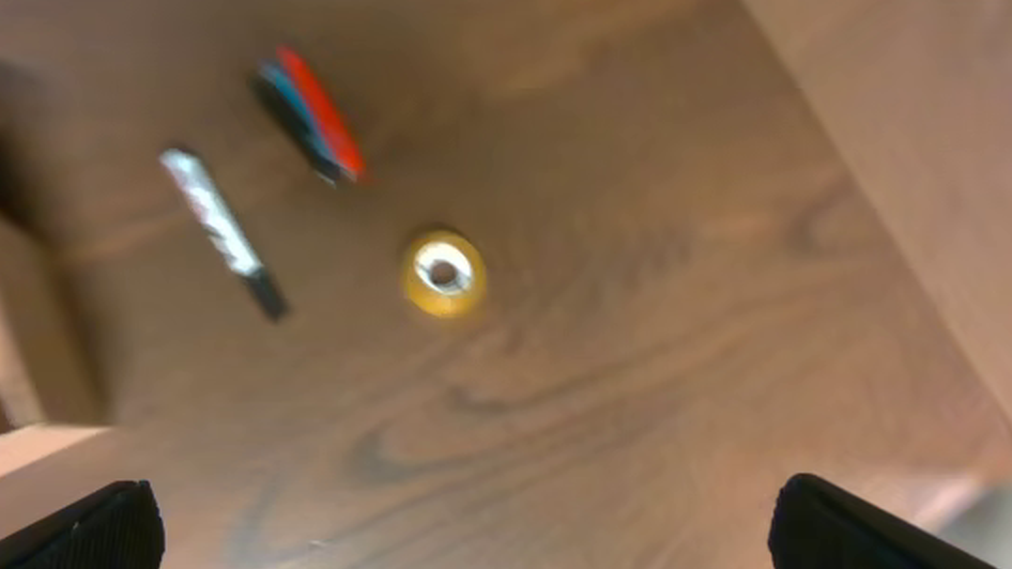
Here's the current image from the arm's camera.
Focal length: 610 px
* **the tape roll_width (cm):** 6
